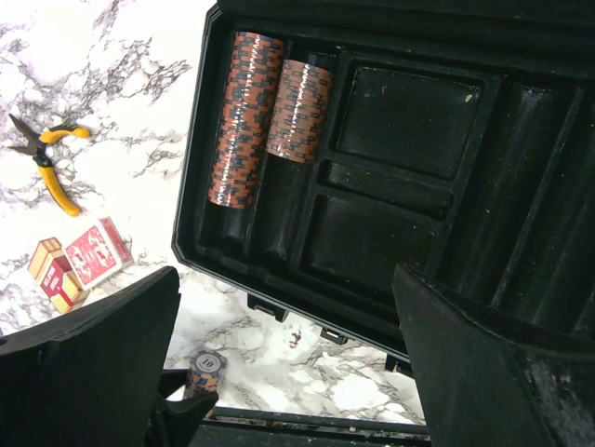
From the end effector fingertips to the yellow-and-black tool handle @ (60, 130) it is 41 centimetres.
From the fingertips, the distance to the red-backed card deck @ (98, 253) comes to 38 centimetres.
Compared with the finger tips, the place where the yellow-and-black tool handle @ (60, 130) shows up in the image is higher.
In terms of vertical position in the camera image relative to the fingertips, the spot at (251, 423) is further down.
